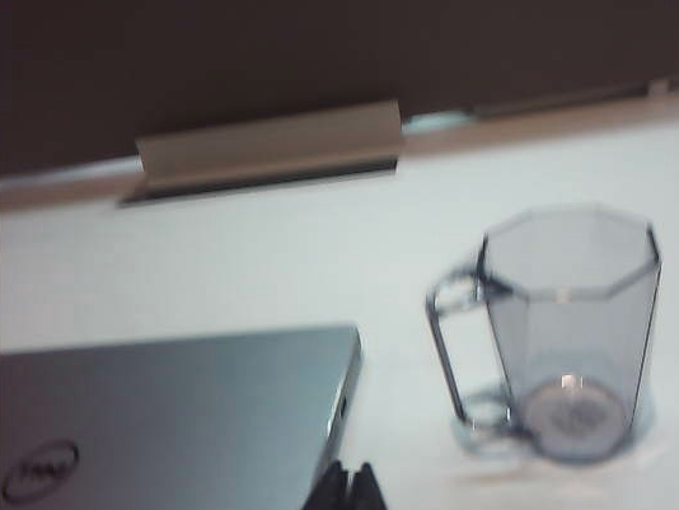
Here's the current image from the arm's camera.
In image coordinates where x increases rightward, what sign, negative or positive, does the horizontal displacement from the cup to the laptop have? negative
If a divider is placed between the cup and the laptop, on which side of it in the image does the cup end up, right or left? right
